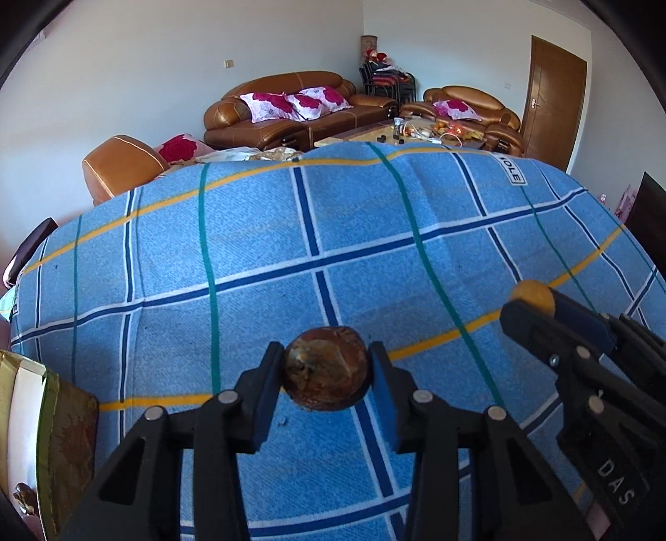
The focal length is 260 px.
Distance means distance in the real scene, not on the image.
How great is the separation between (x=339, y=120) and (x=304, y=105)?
0.359 metres

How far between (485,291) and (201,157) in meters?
1.557

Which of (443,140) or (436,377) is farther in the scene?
(443,140)

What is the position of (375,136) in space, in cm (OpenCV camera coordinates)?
(30.2, -90.5, 134.8)

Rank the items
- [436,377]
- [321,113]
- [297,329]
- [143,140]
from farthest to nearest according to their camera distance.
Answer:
[321,113], [143,140], [297,329], [436,377]

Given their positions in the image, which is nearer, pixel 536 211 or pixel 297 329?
pixel 297 329

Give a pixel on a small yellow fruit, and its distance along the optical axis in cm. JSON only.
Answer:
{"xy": [530, 294], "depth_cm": 9.1}

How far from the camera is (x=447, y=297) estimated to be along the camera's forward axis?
16.4 cm

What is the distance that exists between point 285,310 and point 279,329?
1.4 centimetres

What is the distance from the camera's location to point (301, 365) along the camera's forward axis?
101 mm

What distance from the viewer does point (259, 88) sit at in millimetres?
1866

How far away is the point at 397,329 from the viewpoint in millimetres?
152

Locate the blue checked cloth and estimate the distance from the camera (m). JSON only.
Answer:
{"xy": [258, 233], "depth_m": 0.172}

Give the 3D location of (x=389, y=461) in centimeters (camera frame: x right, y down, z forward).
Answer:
(3.2, 8.9, 10.2)

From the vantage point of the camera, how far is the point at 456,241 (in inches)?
7.21

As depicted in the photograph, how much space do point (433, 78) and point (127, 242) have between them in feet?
13.669

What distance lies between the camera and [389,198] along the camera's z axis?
0.183 metres

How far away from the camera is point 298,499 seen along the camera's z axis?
91mm

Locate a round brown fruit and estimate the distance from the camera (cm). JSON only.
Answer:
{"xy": [328, 368], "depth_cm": 9.9}

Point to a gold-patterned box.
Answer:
(62, 420)

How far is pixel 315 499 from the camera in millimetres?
91
